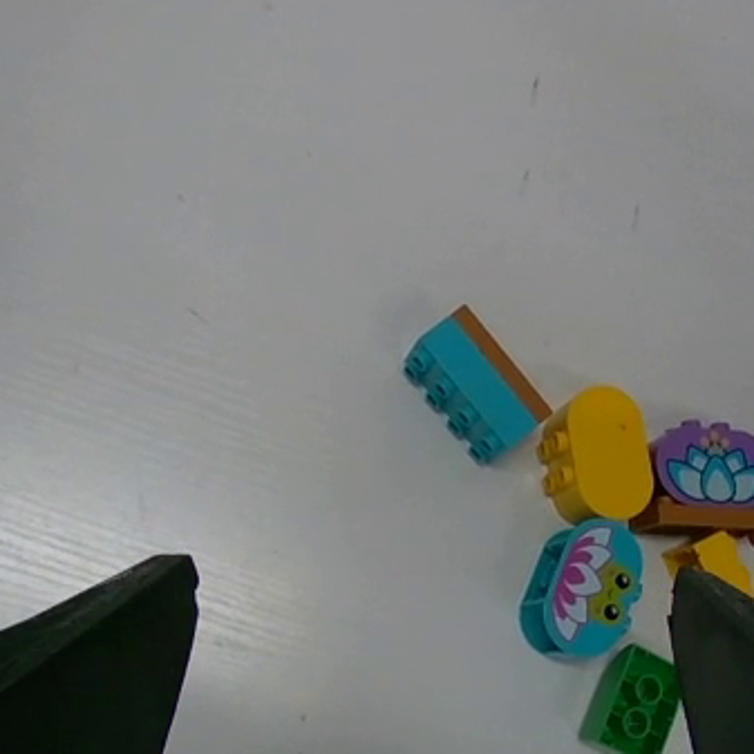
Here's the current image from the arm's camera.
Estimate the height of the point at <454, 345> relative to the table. It's 31 mm up.
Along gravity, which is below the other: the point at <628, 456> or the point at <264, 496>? It's the point at <264, 496>.
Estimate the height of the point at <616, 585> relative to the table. It's 32 mm up.
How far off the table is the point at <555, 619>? It's 31 mm up.
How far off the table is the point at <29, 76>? It's 0 mm up.
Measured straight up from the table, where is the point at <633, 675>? It's 17 mm up.
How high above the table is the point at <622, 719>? Its height is 22 mm.
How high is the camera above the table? It's 384 mm up.
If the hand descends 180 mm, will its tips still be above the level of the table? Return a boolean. True.
